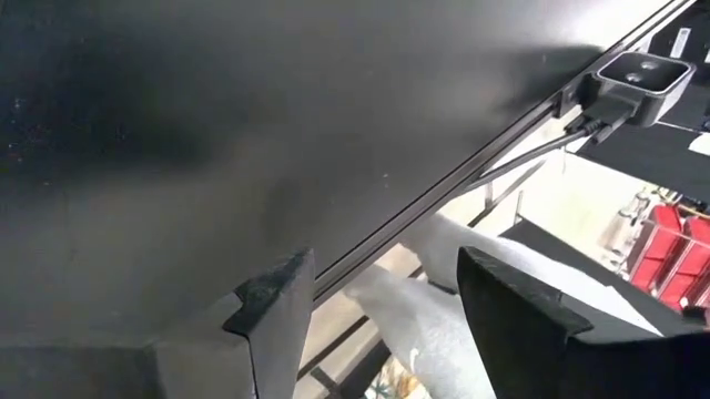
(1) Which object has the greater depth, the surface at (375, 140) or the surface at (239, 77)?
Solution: The surface at (375, 140).
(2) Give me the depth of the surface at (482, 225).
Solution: Approx. 2.225 meters.
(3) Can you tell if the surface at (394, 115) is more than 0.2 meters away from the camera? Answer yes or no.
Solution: No.
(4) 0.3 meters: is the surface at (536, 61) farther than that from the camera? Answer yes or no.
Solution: No.
